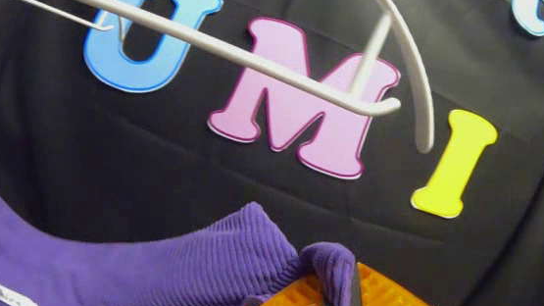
What depth would a depth sensor at the camera report for the spot at pixel [242, 131]? Answer: Roughly 24.7 inches.
Need depth of the spot at pixel [74, 98] from the camera. Answer: Roughly 25.0 inches.
please estimate depth for the spot at pixel [509, 39] Answer: It's about 23.1 inches away.
